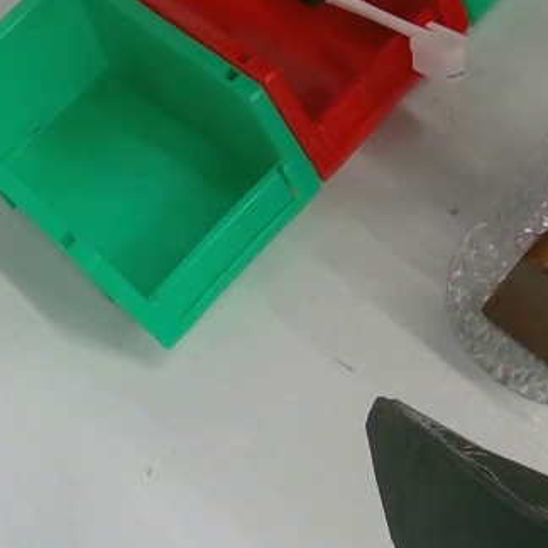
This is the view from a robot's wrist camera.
| width of the green plastic bin located at (x=151, y=158) | 11.9 cm |
| the green plastic bin located at (x=151, y=158) maximum length | 18.6 cm |
| range to the red plastic bin located at (x=335, y=70) | 39.7 cm |
